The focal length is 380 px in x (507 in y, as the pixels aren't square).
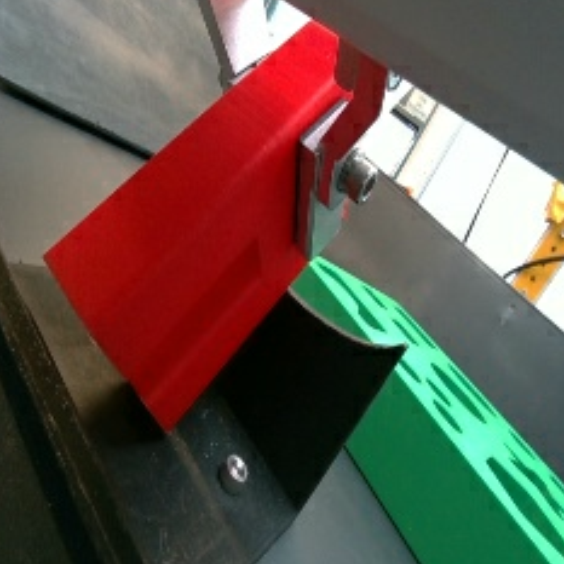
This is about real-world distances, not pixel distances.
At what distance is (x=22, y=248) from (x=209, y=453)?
0.109 meters

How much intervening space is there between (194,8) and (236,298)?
440 millimetres

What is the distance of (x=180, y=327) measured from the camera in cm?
11.3

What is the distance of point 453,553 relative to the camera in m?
0.194

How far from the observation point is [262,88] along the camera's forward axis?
115mm

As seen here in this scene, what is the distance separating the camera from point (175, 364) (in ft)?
0.384

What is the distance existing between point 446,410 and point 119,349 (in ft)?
0.701

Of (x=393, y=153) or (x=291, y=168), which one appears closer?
(x=291, y=168)

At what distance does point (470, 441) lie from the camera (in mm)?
229

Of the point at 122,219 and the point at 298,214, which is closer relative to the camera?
the point at 122,219

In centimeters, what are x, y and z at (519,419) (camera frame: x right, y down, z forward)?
(29.8, 13.0, 48.2)

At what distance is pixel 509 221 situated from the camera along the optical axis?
168.5 centimetres

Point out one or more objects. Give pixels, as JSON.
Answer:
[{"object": "board", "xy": [487, 453]}]

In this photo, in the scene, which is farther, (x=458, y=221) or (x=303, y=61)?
(x=458, y=221)

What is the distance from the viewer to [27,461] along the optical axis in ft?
0.344

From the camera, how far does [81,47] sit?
0.311m

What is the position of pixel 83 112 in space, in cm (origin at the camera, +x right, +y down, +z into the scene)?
(-16.6, -10.6, 30.7)

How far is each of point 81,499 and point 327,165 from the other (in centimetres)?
10.2
